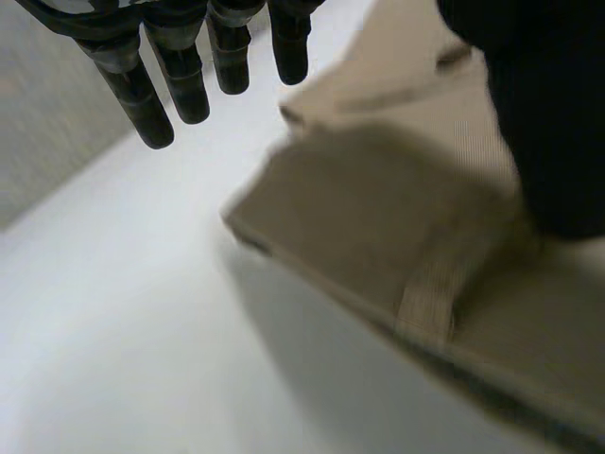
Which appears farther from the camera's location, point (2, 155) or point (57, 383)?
point (2, 155)

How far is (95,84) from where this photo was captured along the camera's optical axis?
556mm

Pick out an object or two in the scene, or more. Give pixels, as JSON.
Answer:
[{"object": "cloth", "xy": [397, 228]}]

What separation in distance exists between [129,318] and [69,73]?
18.52 inches

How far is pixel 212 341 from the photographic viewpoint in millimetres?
191

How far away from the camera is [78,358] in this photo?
238 mm

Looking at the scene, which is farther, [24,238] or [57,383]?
[24,238]

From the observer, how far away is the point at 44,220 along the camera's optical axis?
0.504 metres

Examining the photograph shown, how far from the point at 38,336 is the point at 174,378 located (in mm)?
177

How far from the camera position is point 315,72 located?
407 millimetres

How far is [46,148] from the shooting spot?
0.564 m

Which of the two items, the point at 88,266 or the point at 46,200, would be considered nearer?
the point at 88,266

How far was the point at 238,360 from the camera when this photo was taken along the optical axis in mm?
176

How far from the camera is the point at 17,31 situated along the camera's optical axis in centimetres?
49.3

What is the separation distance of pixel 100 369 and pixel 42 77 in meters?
0.498

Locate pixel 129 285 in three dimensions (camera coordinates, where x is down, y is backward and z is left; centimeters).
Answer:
(4.0, -26.9, 12.7)

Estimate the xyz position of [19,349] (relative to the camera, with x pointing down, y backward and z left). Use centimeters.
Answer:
(9.4, -29.0, 22.4)

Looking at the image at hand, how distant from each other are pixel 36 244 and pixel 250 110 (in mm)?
311
